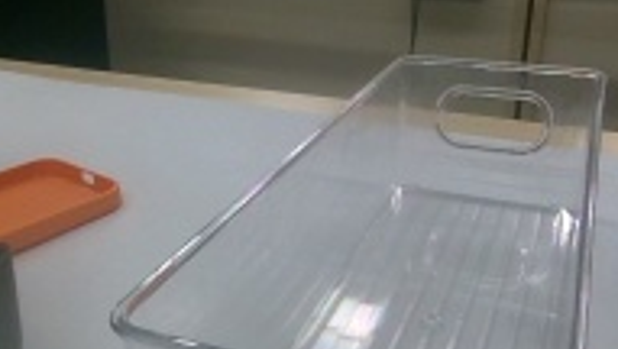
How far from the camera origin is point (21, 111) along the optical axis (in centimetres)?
53.2

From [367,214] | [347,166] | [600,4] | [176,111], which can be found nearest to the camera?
[347,166]

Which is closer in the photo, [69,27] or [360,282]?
[360,282]

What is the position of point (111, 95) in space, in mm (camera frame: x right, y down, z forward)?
(-157, -63, 561)

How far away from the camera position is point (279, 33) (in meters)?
1.72

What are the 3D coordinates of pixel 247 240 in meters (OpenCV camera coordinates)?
(-0.019, 0.020, 0.213)

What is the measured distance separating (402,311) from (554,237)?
0.327ft

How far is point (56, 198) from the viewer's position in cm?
38.3

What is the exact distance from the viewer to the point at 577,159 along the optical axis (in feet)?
1.16

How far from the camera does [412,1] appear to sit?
1.57 metres

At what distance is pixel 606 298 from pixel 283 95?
0.39 meters

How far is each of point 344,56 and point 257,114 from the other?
1.19m

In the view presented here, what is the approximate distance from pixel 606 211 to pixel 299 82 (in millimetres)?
1412

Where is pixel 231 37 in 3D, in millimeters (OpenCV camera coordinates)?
(-194, -340, 1773)

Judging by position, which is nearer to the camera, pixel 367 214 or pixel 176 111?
pixel 367 214

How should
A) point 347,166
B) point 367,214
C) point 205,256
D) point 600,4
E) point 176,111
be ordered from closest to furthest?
point 205,256, point 347,166, point 367,214, point 176,111, point 600,4

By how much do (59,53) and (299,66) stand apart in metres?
0.55

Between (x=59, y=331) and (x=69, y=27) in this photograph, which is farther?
(x=69, y=27)

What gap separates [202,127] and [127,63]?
4.963ft

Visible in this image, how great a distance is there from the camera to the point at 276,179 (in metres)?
0.23

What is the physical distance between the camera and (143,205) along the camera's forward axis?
0.38m

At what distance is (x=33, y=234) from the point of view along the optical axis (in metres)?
0.34

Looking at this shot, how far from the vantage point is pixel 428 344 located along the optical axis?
263 millimetres
